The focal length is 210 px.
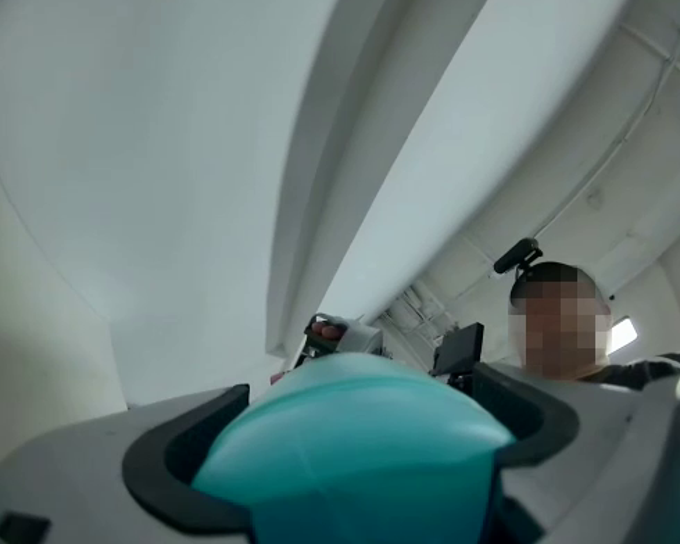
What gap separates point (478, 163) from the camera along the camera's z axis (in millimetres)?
666

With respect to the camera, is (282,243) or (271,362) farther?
(271,362)

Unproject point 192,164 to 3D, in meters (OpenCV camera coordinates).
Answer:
(-0.278, -0.196, 0.324)

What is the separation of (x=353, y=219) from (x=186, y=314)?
0.64 metres

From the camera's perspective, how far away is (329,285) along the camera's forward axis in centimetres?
75.5

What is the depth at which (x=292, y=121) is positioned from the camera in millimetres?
372

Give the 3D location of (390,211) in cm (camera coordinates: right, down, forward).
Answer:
(14.4, -17.5, 57.6)

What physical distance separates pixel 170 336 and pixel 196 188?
610 mm

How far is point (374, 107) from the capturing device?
1.275 ft

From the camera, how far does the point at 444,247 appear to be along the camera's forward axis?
1.79m

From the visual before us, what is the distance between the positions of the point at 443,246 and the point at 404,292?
960 millimetres

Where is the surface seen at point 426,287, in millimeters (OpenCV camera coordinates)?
(975, 184, 2231)

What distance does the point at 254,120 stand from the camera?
32.8cm

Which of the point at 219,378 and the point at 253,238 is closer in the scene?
the point at 253,238

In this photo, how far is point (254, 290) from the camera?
80.2 cm

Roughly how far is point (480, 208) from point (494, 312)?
115.1 cm

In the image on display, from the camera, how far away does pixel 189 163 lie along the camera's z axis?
12.53 inches

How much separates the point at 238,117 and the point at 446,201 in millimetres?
821

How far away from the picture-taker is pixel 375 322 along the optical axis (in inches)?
115.72

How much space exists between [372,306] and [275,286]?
1136mm

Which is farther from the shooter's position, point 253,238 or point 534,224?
point 534,224

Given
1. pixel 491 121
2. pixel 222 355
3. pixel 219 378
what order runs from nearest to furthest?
pixel 491 121 → pixel 222 355 → pixel 219 378

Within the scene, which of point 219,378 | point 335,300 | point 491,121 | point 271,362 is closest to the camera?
point 491,121
